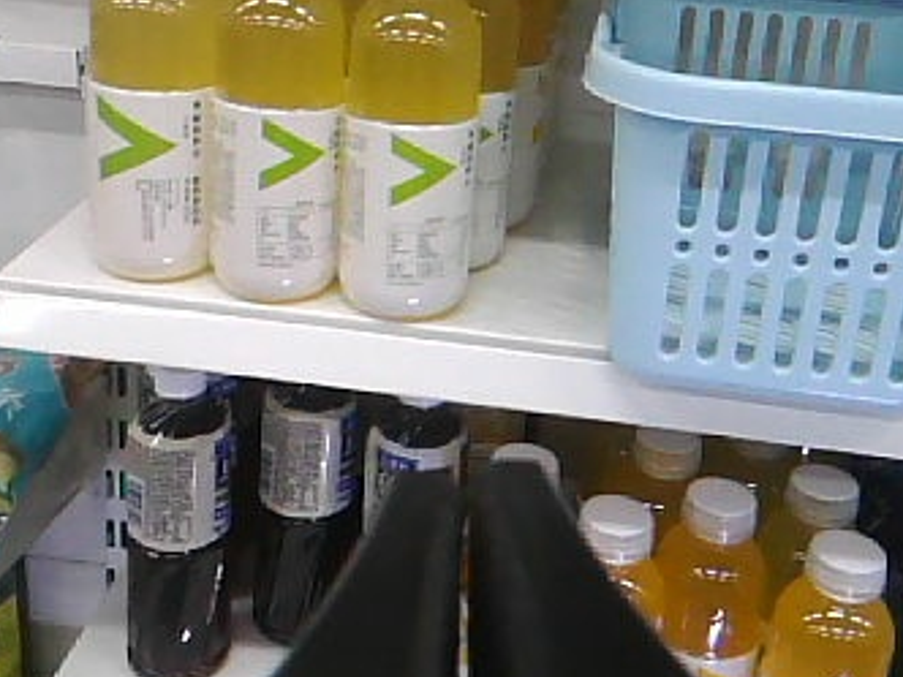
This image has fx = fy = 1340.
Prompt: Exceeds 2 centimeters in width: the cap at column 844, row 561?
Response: Yes

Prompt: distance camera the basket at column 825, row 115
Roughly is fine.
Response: 53 centimeters

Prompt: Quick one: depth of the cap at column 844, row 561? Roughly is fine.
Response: 70 centimeters

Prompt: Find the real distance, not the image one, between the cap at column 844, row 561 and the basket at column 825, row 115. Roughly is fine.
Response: 28 centimeters

